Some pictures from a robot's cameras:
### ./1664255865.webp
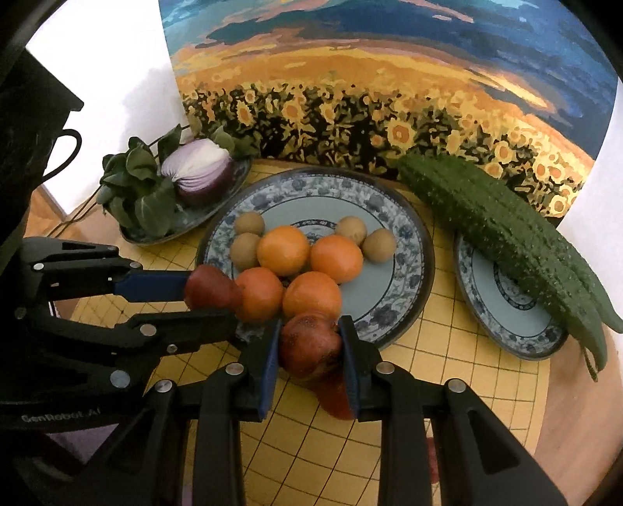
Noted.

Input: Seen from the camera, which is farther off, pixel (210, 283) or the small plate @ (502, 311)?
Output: the small plate @ (502, 311)
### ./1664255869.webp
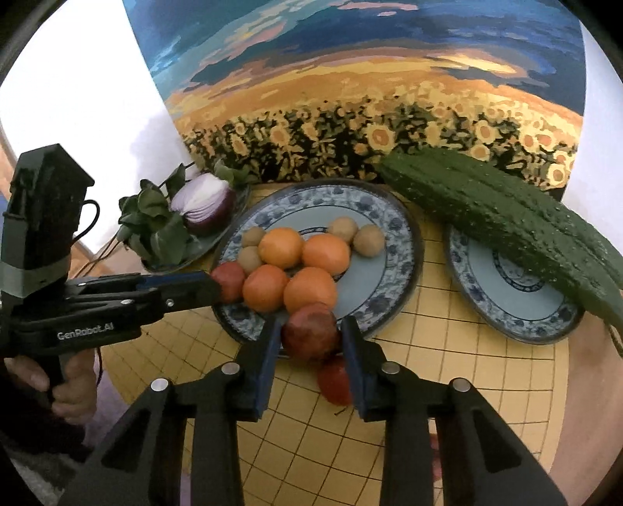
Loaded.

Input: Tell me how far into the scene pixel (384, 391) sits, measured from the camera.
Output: 6.9 cm
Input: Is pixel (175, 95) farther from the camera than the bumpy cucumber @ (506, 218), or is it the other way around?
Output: pixel (175, 95)
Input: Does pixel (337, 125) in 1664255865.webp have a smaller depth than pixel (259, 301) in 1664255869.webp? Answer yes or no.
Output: no
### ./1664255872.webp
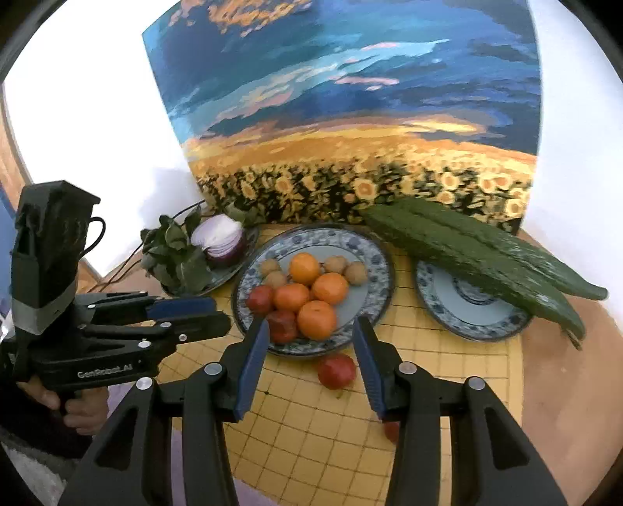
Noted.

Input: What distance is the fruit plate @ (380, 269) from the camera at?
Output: 23.9 cm
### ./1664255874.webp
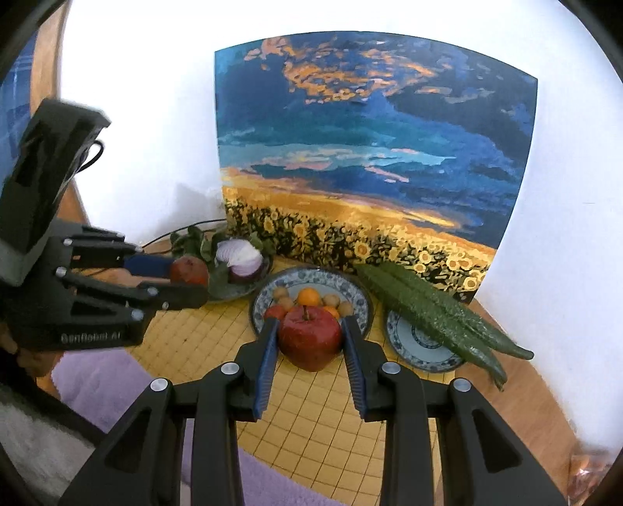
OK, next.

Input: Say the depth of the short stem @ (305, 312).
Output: 10.9 cm
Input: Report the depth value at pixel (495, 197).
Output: 25.0 cm
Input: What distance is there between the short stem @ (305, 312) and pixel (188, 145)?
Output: 48.0 cm
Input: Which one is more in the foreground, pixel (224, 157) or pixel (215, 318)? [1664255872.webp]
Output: pixel (215, 318)
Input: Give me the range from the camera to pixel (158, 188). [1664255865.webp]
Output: 17.9 cm
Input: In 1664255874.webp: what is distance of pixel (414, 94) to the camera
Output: 22.4 cm
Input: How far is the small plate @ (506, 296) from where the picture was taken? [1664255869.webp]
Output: 12.7 cm
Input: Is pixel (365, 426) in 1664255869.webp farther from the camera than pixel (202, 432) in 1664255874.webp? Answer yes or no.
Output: yes
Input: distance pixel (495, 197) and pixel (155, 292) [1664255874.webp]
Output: 38.3 cm
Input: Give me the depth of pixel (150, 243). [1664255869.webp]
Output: 21.4 cm
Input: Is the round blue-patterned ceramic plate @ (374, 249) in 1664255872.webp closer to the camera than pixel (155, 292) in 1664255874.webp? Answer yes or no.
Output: no
